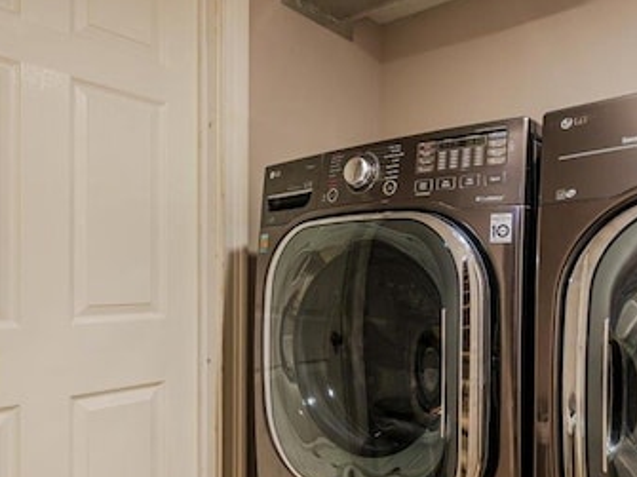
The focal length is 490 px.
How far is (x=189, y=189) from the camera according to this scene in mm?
1542

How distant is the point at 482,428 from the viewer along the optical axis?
82 centimetres

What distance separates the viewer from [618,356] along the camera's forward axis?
2.35 feet

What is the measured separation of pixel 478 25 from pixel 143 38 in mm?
1188

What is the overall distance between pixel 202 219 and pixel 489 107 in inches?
43.9

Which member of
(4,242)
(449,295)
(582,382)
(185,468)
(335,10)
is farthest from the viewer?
(335,10)

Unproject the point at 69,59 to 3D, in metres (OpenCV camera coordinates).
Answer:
(-0.61, -0.44, 1.35)

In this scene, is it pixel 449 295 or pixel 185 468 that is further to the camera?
pixel 185 468

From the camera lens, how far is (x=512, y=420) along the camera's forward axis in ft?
2.62

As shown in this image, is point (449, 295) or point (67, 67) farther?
point (67, 67)

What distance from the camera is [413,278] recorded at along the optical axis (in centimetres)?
104

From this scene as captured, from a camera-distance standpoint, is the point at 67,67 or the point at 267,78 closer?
the point at 67,67

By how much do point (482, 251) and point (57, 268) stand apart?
1038 mm

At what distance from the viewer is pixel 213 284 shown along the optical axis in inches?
60.5

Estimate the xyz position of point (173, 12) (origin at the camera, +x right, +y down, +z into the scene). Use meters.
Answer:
(-0.41, -0.66, 1.55)

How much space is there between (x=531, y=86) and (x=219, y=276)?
1253mm

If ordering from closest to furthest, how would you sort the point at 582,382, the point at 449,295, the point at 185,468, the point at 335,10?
1. the point at 582,382
2. the point at 449,295
3. the point at 185,468
4. the point at 335,10

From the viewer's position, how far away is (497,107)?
1.78 metres

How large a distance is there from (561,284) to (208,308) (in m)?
1.07

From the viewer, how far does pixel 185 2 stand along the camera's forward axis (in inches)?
62.1

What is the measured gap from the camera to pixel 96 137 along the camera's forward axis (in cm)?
138

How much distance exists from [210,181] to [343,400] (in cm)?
78

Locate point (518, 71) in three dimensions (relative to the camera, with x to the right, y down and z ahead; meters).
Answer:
(0.73, -0.60, 1.73)
